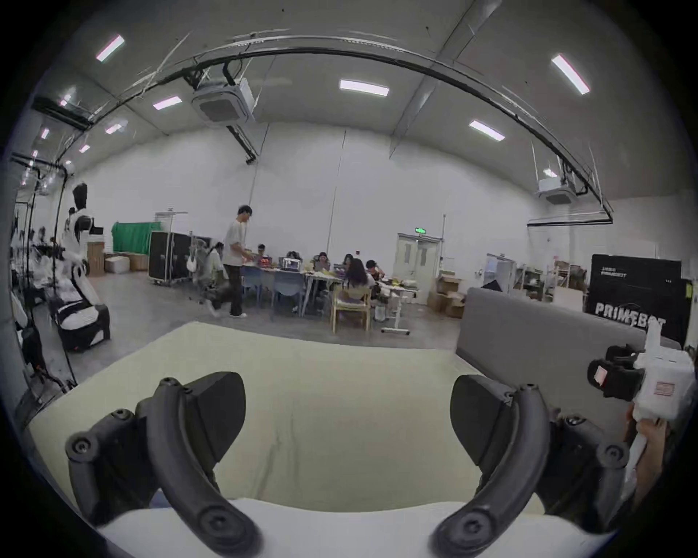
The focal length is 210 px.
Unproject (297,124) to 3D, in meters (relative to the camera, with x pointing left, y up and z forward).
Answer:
(1.716, 5.163, 5.474)

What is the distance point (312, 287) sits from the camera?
14.186ft

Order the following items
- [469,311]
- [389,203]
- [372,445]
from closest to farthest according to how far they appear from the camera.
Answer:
[372,445], [469,311], [389,203]

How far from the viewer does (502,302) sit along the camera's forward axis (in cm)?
100.2

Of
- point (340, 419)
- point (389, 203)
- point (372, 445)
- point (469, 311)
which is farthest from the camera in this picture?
point (389, 203)

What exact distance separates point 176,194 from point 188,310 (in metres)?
5.537

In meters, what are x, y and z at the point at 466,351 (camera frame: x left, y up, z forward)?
(-0.840, -0.511, 1.270)

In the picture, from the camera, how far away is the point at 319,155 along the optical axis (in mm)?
5679

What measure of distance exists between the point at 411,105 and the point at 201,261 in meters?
5.916

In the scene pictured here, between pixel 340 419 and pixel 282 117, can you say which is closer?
pixel 340 419

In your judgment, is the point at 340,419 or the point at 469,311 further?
the point at 469,311

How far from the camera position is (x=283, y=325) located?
9.753 feet

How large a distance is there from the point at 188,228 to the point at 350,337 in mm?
6461

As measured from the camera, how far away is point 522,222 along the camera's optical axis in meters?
6.702

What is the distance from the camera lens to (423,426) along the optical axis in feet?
2.069

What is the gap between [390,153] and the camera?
5.868 meters

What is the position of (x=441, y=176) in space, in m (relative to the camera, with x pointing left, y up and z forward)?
(-3.190, 3.593, 6.130)

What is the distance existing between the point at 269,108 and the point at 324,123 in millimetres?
1913

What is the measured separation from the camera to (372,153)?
5.838m

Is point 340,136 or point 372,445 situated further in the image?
point 340,136

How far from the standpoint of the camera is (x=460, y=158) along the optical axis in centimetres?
611.6

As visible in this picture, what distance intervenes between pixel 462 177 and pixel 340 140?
14.752 ft

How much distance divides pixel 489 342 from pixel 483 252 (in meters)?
7.013
